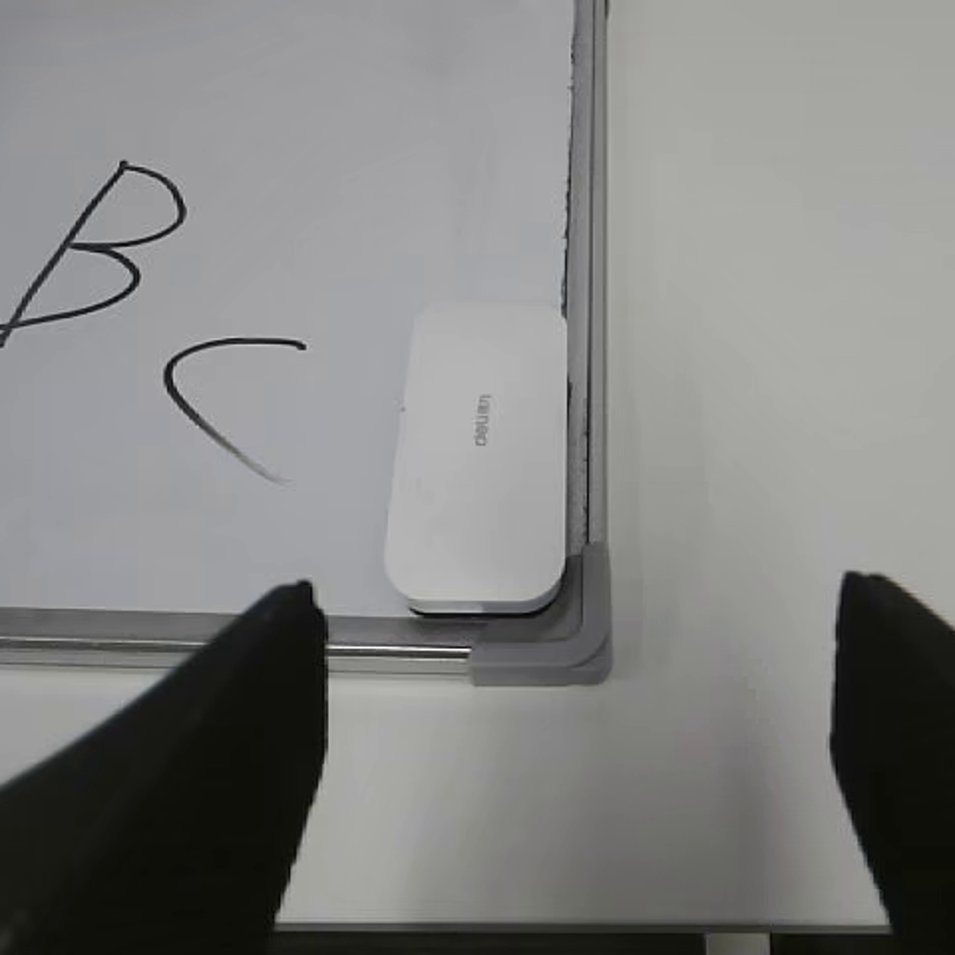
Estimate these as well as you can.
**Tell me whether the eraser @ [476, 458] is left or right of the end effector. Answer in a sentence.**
From the hand's current position, the eraser @ [476, 458] is to the left.

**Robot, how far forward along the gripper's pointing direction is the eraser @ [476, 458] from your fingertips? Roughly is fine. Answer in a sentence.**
In the gripper's forward direction, the gap from the tips to the eraser @ [476, 458] measures 22 cm.

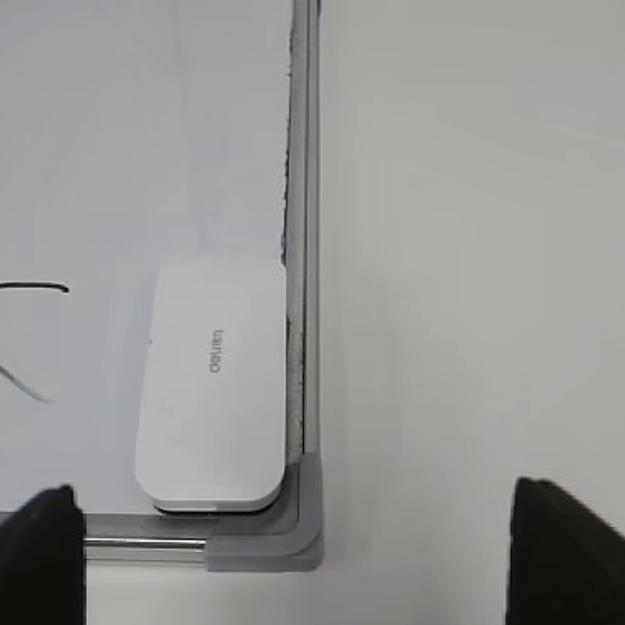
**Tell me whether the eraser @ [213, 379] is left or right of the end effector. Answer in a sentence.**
From the hand's current position, the eraser @ [213, 379] is to the left.

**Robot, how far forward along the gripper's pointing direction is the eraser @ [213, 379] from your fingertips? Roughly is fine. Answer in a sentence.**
In the gripper's forward direction, the gap from the tips to the eraser @ [213, 379] measures 22 cm.

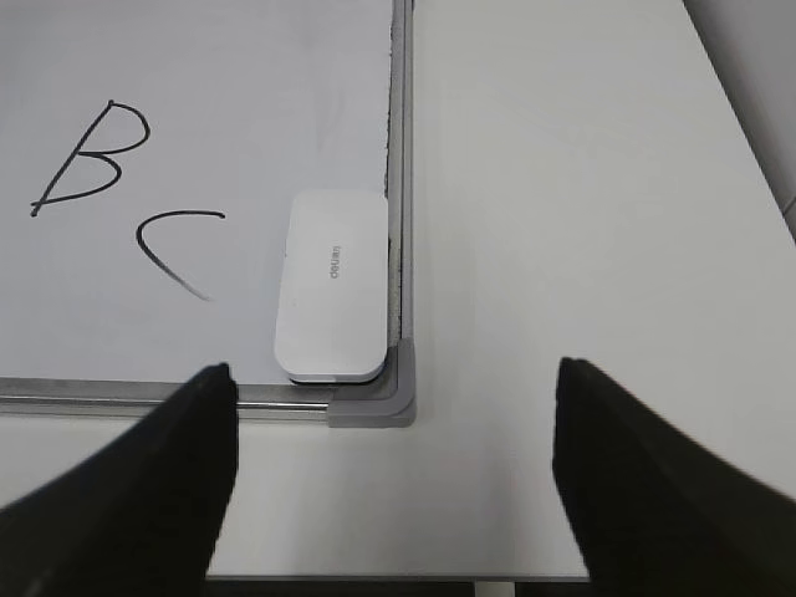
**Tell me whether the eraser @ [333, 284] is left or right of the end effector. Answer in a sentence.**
From the hand's current position, the eraser @ [333, 284] is to the left.

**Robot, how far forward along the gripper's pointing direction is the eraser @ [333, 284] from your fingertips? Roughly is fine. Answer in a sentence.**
In the gripper's forward direction, the gap from the tips to the eraser @ [333, 284] measures 22 cm.

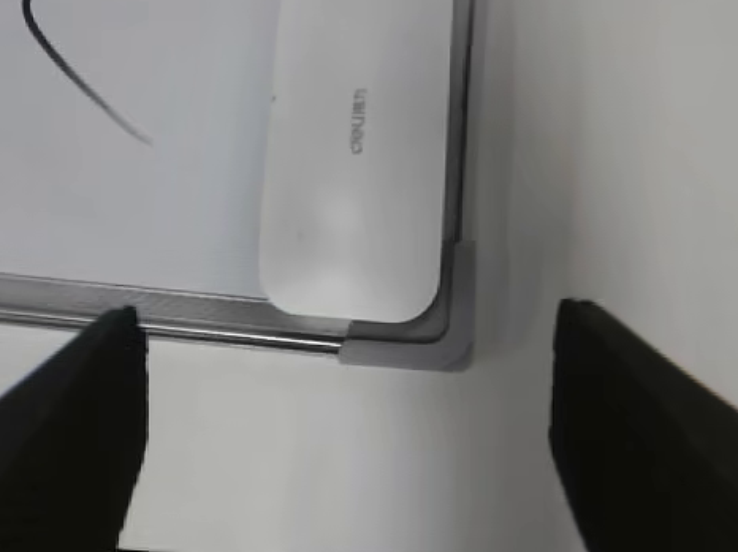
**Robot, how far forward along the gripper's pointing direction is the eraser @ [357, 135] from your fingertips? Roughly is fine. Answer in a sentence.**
In the gripper's forward direction, the gap from the tips to the eraser @ [357, 135] measures 16 cm.

